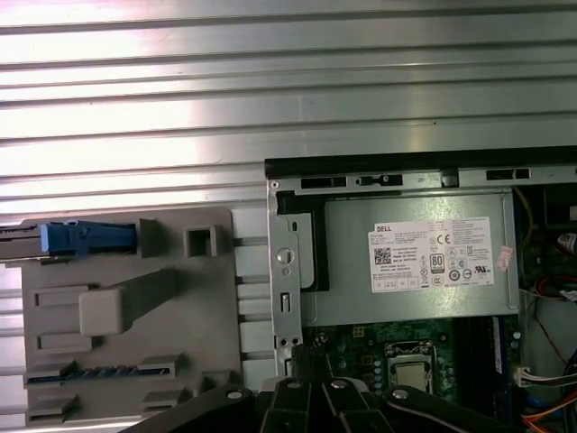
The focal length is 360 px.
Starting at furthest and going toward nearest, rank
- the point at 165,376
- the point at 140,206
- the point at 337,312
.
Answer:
the point at 140,206
the point at 165,376
the point at 337,312

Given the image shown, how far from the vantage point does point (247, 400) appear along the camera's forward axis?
10.3cm

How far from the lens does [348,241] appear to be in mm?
220

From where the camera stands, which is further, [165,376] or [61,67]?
[61,67]

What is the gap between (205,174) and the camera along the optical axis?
378 mm

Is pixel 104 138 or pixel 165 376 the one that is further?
pixel 104 138

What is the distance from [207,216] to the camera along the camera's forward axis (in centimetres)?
37.3

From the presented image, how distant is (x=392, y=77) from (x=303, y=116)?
0.106 meters

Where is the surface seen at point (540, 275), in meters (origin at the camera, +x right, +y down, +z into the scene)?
(0.253, 0.054, 0.353)

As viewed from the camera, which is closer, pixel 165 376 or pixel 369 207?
pixel 369 207

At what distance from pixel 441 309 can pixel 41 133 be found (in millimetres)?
418

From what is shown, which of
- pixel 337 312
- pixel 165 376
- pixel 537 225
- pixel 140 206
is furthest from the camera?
pixel 140 206

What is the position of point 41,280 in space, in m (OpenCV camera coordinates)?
(-0.253, 0.060, 0.364)

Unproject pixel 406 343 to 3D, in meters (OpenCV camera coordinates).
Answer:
(0.119, 0.122, 0.357)

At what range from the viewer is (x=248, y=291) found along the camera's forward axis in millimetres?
375

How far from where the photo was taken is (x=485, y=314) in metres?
0.221

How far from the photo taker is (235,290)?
37.1 cm

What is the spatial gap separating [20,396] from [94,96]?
323 millimetres

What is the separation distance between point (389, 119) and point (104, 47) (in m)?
0.315

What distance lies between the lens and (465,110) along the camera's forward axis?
15.14 inches

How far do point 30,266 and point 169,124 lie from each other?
0.675 feet

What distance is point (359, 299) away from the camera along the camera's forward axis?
0.219 metres

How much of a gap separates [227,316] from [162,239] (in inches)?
4.09
